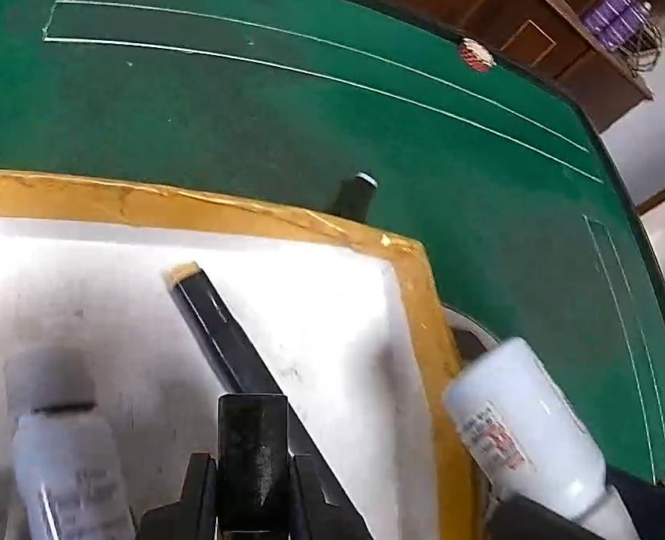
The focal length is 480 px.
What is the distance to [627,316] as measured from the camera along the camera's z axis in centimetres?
39.6

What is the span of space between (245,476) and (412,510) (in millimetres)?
98

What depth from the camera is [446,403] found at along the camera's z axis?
13.9cm

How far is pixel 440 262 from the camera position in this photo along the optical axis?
28.2 centimetres

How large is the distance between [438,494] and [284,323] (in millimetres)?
90

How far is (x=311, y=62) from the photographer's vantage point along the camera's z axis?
1.040 feet

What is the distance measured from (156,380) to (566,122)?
55.3 cm

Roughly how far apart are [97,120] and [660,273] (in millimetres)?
576

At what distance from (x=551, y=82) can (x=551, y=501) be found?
0.568 meters

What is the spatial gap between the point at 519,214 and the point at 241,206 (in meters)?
0.261

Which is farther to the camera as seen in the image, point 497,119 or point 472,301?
point 497,119

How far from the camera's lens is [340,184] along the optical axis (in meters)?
0.270

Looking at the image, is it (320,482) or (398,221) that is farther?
(398,221)

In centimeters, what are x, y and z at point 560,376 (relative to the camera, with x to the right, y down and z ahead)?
(15.9, 6.6, 30.0)

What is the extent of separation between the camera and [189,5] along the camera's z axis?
11.50 inches

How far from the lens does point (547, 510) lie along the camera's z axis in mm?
111

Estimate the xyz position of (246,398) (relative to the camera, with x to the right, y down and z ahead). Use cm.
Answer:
(-2.0, 3.1, 11.1)

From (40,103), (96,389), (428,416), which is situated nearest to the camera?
(96,389)

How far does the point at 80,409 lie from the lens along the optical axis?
0.397 ft

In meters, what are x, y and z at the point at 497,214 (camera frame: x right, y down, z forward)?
(0.122, -0.042, 0.338)

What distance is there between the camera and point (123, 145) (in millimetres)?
214

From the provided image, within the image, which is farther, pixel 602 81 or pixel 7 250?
pixel 602 81

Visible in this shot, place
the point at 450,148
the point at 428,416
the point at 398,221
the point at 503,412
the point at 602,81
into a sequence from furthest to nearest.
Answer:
the point at 602,81
the point at 450,148
the point at 398,221
the point at 428,416
the point at 503,412
